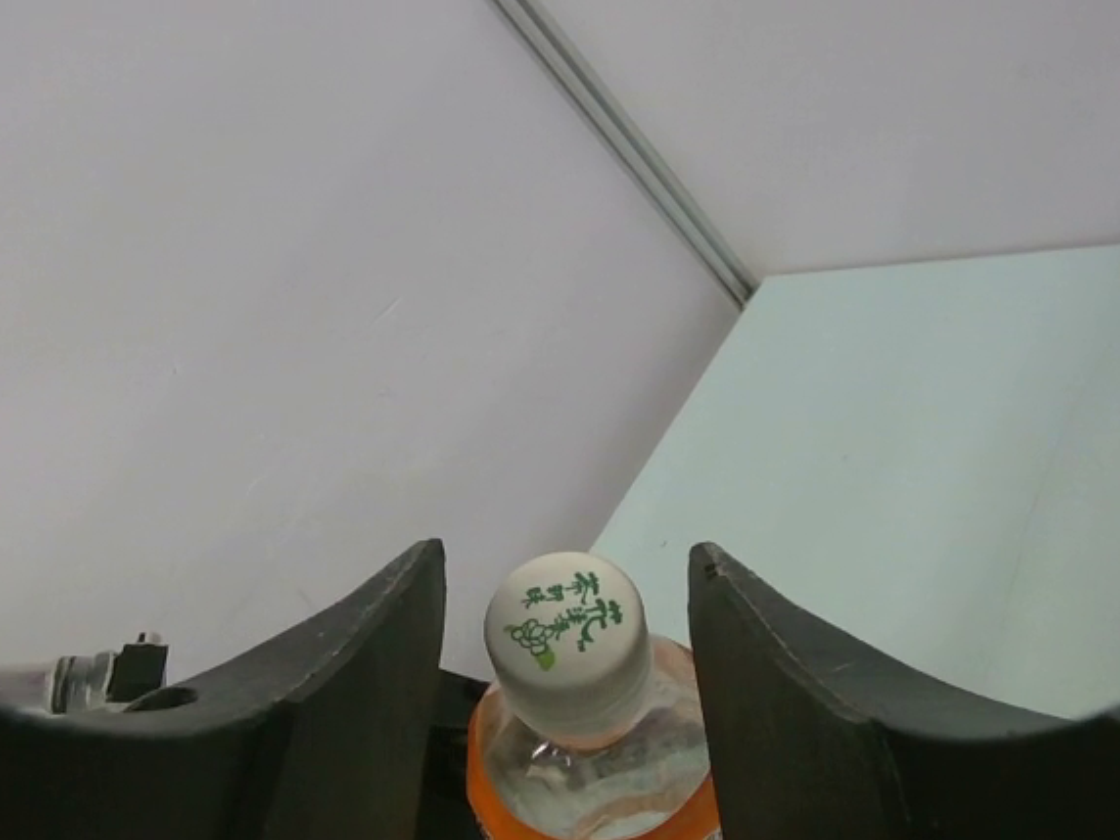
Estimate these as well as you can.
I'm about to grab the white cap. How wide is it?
27 mm.

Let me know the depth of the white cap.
129 mm.

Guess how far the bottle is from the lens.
160 mm.

